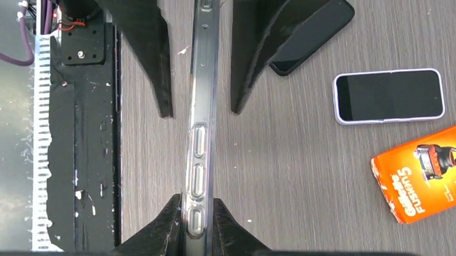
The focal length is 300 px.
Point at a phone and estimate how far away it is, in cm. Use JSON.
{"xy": [397, 95], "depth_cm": 43.4}
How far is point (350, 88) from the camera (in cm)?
44.0
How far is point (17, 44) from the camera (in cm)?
48.9
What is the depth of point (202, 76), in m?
0.116
